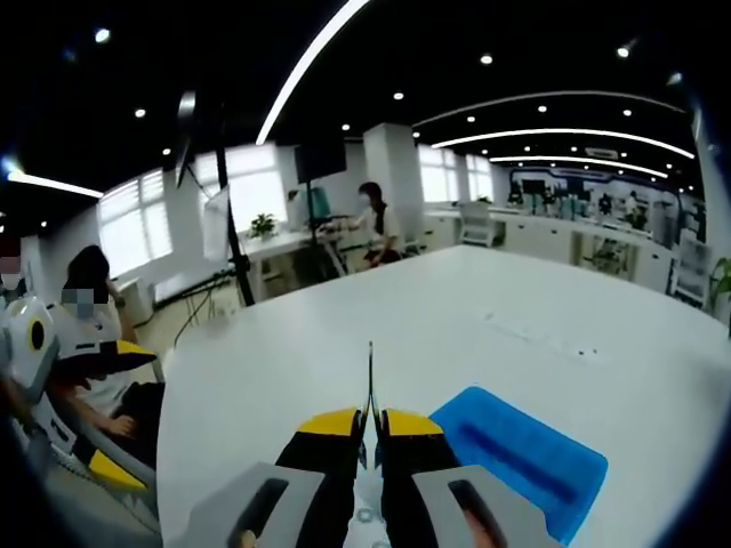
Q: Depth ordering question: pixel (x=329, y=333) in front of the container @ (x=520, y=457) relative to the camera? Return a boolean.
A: False
